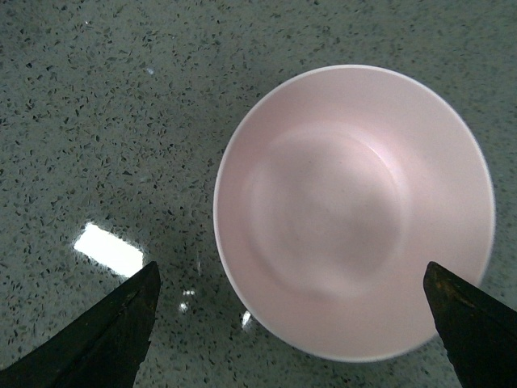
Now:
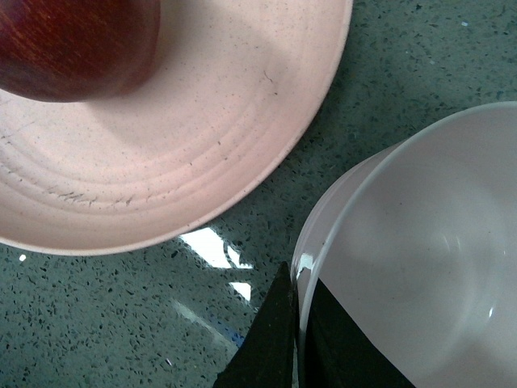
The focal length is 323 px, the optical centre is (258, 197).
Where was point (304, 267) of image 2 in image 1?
on the gripper
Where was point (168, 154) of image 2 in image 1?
out of view
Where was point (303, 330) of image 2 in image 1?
on the gripper
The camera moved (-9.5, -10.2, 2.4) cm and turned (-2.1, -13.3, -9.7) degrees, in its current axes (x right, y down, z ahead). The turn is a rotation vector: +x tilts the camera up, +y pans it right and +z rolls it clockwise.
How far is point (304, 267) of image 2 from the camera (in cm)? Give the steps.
Same point in image 1: it moves with the camera, so can't triangulate
Depth by eye ≈ 8.8 cm
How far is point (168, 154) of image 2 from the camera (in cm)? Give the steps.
Same point in image 1: out of view, so can't triangulate
Depth by eye ≈ 15.4 cm
